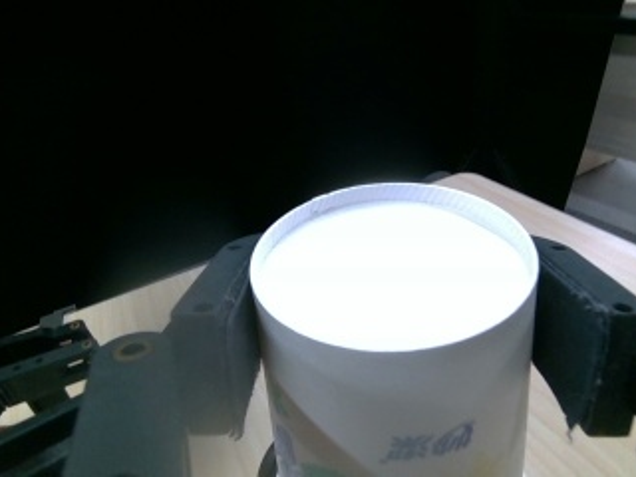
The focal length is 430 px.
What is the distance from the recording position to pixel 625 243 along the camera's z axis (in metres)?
0.401

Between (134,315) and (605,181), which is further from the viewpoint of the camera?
(605,181)

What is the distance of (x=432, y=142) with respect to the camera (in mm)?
1306

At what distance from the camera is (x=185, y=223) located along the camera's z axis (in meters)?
1.065

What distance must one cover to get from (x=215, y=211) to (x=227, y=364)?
1043 mm

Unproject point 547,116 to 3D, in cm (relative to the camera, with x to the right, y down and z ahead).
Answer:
(70.6, -37.7, 126.9)

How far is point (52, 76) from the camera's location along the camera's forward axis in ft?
2.769

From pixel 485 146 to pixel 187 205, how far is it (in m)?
0.944

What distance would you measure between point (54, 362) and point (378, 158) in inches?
42.91

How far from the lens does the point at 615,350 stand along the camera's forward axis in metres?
0.067

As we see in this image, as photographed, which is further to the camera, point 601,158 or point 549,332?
point 601,158

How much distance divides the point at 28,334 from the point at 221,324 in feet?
0.757

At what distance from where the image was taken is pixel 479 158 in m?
1.396

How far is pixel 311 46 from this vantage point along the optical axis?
104.0 centimetres

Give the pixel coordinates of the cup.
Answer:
[394,328]

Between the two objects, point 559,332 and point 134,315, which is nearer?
point 559,332

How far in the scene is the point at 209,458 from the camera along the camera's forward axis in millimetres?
288

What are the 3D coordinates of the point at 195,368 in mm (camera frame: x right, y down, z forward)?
(-20, 22, 74)
